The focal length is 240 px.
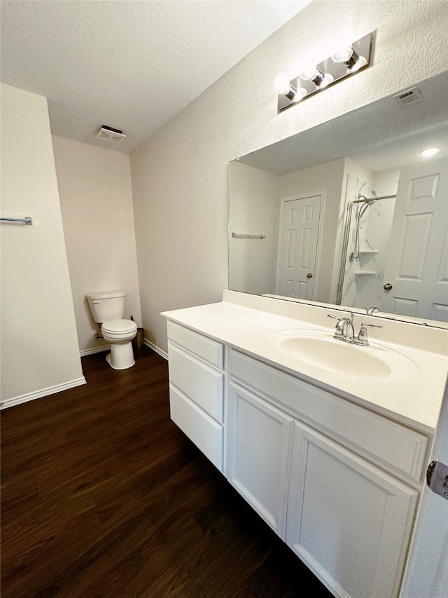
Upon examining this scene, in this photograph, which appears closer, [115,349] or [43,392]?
[43,392]

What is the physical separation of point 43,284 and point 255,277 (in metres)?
1.75

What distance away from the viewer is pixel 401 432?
1.89ft

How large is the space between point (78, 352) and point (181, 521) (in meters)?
1.69

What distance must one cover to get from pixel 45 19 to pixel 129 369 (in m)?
2.55

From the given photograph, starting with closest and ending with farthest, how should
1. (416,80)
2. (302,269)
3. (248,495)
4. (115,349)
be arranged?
(416,80) < (248,495) < (302,269) < (115,349)

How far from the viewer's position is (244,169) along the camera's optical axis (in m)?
1.56

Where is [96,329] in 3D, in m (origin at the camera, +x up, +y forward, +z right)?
(-0.38, 2.90, -1.57)

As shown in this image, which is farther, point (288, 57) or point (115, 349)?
point (115, 349)

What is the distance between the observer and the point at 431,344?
36.4 inches

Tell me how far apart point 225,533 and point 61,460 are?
3.50 feet

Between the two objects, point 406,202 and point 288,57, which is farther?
point 288,57

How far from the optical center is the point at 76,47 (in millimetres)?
1358

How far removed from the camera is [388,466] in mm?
610

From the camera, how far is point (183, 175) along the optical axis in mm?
2027

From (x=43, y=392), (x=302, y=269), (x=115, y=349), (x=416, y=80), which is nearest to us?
(x=416, y=80)

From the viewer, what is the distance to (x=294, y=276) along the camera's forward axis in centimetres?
141

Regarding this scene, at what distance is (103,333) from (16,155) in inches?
62.1

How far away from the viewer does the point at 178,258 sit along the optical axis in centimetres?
224

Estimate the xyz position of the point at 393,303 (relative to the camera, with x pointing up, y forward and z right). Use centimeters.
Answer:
(-2, 104, 75)

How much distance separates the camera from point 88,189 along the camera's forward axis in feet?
8.60

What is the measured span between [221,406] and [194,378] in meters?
0.23

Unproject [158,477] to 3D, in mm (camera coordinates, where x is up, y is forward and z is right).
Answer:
(-997, 1321, -367)
